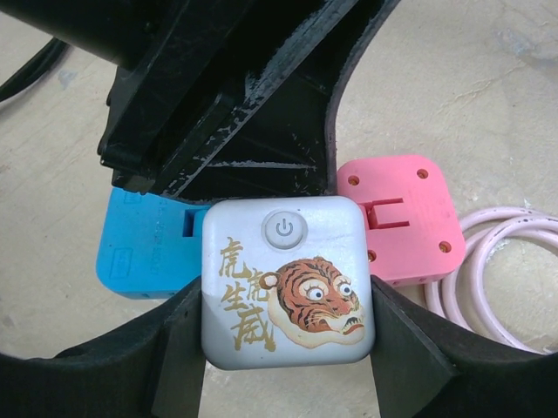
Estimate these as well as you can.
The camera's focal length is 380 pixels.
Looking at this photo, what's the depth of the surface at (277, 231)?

12.3 cm

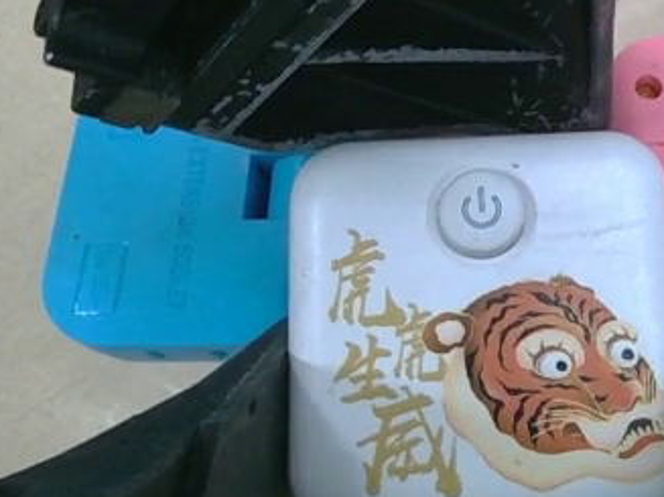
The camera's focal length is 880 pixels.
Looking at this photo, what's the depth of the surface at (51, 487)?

8.3 cm

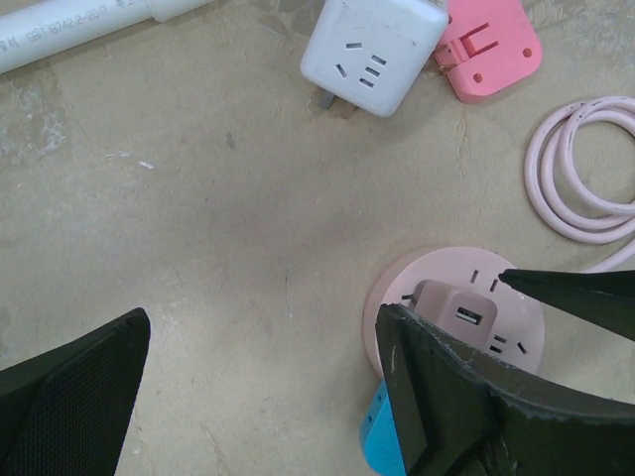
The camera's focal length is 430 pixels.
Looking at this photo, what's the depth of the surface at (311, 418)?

26.2 cm

